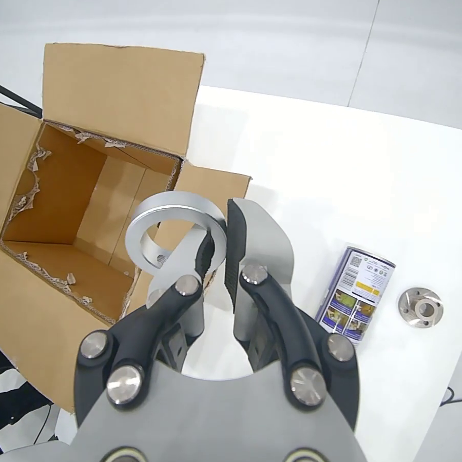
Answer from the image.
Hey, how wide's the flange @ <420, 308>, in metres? Best guess: 0.059 m.
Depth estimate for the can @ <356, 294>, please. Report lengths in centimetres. About 32.1 cm.
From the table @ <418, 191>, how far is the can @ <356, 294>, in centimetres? Roughly 19.1 cm in a straight line.
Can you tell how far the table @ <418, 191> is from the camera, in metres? Approximately 0.371 m.
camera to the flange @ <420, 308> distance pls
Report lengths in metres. About 0.339 m.
